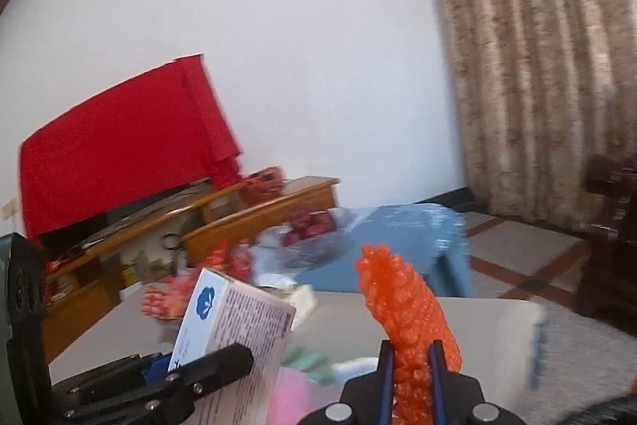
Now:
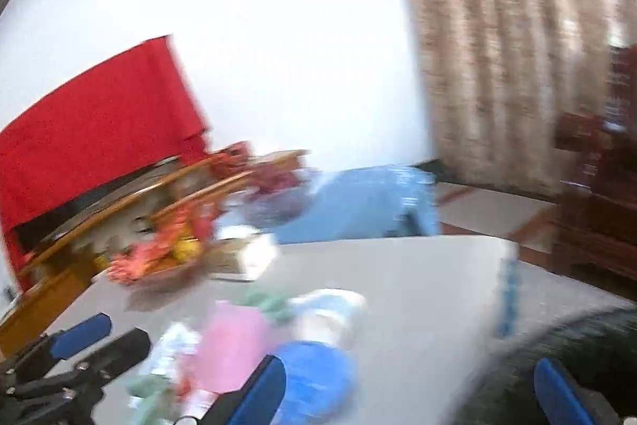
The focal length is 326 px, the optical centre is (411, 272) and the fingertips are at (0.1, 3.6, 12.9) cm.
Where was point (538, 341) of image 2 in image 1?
out of view
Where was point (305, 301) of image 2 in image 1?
[347, 367]
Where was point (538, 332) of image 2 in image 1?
[562, 417]
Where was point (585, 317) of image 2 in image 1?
[604, 402]
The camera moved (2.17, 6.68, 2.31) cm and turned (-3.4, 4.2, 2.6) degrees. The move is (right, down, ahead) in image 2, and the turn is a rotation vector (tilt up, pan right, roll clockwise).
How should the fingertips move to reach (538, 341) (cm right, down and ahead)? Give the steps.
Match in image 1: out of view, so can't triangulate
Estimated depth ≈ 25.6 cm
Right of the camera ≈ 10.8 cm
Down from the camera ≈ 5.8 cm
Offset = (right, down, depth) - fingertips = (10.8, 5.8, 25.6) - (0.1, 3.6, 12.9) = (10.7, 2.2, 12.7) cm
Between the fingers? no
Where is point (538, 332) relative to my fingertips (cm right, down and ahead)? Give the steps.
Match in image 1: (562, 417)
Lens distortion: too large to triangulate
Estimated depth ≈ 26.7 cm
Right of the camera ≈ 11.1 cm
Down from the camera ≈ 5.3 cm
Offset = (right, down, depth) - fingertips = (11.1, 5.3, 26.7) - (0.1, 3.6, 12.9) = (11.0, 1.7, 13.8) cm
Between the fingers? no
